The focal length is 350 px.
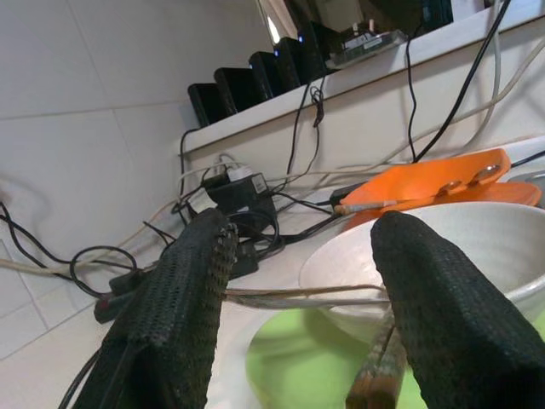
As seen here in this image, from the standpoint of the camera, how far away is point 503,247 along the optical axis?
22.9 cm

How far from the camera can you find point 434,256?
72mm

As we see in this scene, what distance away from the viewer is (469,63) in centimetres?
53.8

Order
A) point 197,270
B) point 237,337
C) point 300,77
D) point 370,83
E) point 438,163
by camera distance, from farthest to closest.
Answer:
point 300,77
point 370,83
point 438,163
point 237,337
point 197,270

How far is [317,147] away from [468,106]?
0.281 meters

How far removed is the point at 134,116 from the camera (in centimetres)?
77.7

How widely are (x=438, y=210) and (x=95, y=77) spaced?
718 millimetres

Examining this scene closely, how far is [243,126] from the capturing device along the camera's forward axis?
0.762 meters

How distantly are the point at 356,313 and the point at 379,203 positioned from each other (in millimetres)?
226

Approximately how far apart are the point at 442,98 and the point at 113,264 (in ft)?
2.128

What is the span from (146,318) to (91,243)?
0.653m

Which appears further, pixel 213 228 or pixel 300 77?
pixel 300 77

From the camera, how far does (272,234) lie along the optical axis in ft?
2.013

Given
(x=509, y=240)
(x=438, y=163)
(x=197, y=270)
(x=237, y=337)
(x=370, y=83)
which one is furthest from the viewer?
(x=370, y=83)

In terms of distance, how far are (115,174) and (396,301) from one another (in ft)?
2.378

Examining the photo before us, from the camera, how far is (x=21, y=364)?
0.476m

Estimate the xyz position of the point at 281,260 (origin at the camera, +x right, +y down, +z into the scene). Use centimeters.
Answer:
(1.3, 8.4, 51.5)

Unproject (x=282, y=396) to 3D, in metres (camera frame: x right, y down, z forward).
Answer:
(0.006, 0.124, 0.219)

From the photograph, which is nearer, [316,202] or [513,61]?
[513,61]

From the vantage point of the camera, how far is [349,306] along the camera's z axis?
19.0 centimetres

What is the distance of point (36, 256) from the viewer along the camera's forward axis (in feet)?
1.830

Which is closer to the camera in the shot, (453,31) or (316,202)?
(453,31)

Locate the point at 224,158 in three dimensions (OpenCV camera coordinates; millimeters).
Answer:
(-117, -112, 840)
